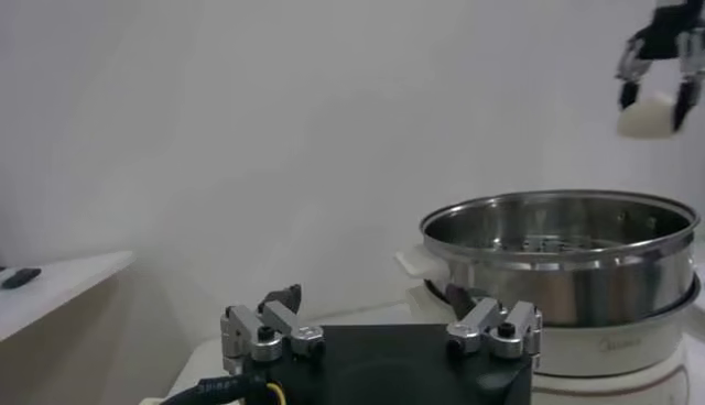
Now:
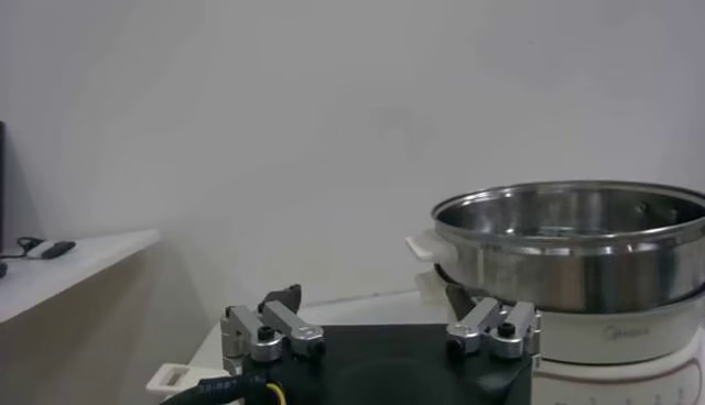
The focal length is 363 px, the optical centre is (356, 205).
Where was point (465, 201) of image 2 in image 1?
[452, 213]
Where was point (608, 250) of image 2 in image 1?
[597, 264]
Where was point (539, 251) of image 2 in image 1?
[529, 266]
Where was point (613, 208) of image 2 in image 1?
[594, 217]
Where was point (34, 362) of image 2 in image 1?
out of view
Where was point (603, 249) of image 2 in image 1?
[591, 263]
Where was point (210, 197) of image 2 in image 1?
[189, 215]
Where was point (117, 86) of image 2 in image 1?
[86, 102]
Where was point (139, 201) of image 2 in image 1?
[112, 222]
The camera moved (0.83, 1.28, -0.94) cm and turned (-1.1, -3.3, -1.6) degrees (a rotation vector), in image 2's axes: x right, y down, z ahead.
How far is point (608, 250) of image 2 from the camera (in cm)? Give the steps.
Match in image 1: (597, 264)
Lens distortion: small
Without the rotation = (597, 264) rotated by (1.1, 3.3, 1.6) degrees = (626, 266)
Shift in x = 626 − 608 = 18 px
Pixels from centre = 626 − 356 = 270 px
Depth = (focal length × move right − pixels from centre × move ahead) / shift = (363 × 0.83 − 270 × (-0.94)) / 18 = (301.29 − (-253.8)) / 18 = 555.09 / 18 = 30.8 cm
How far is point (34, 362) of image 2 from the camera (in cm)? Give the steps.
Match in image 1: out of view, so can't triangulate
Depth ≈ 75.0 cm
